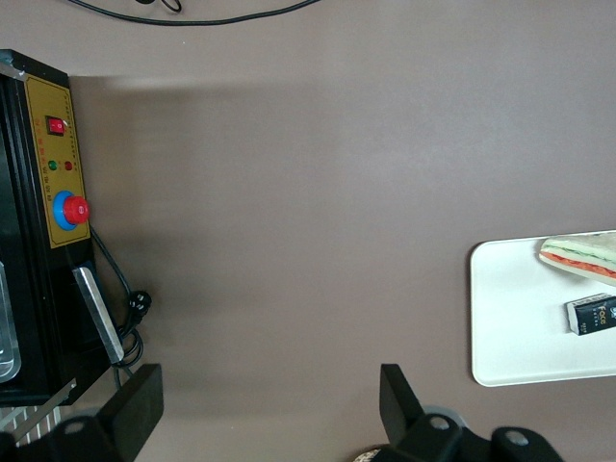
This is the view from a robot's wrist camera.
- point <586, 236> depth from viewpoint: 0.589 metres
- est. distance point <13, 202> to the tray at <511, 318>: 0.728 metres
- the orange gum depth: no orange gum in view
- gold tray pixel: not visible
